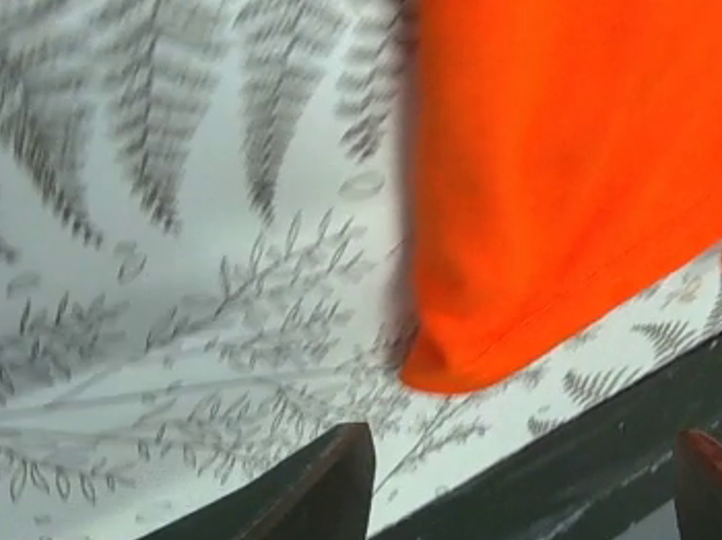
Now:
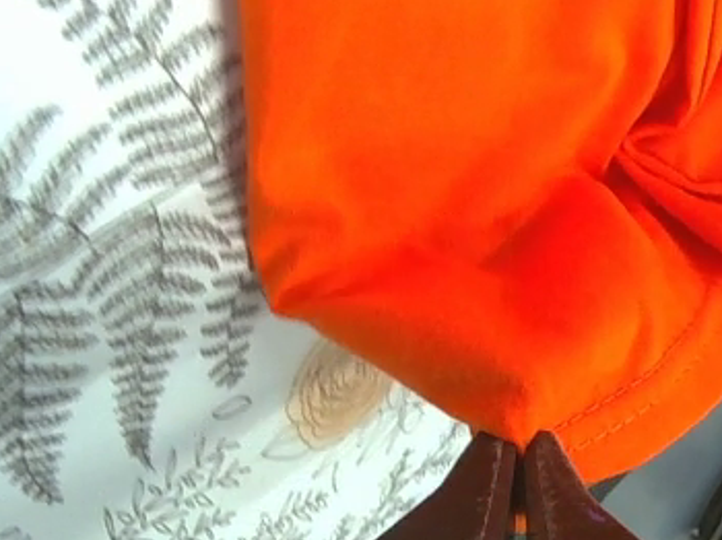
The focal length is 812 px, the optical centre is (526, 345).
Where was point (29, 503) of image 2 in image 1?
[147, 222]
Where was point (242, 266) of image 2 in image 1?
[393, 13]
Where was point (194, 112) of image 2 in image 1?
out of view
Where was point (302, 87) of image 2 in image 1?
out of view
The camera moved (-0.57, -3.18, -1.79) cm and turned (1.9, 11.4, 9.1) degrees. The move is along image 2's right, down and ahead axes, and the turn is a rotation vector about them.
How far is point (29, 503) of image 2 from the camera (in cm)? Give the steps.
Match in image 1: (147, 222)
Lens distortion: small
Without the rotation = (147, 222) rotated by (-1.9, -11.4, -9.1) degrees = (-86, 318)
Parallax in y = 318 - 503 = -185 px
Pixels from centre = 318 - 345 = -27 px
Depth = (focal length * move down - pixels from centre * move ahead) / parallax = (812 * (-3.18) - (-27) * (-1.79)) / (-185) = (-2582.16 - 48.33) / (-185) = -2630.49 / (-185) = 14.2 cm
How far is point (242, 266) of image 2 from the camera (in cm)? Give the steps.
Match in image 1: (393, 13)
Lens distortion: small
Without the rotation = (393, 13) rotated by (-1.9, -11.4, -9.1) degrees = (170, 64)
Parallax in y = 64 - 266 = -202 px
Pixels from centre = 64 - 345 = -281 px
Depth = (focal length * move down - pixels from centre * move ahead) / parallax = (812 * (-3.18) - (-281) * (-1.79)) / (-202) = (-2582.16 - 502.99) / (-202) = -3085.15 / (-202) = 15.3 cm
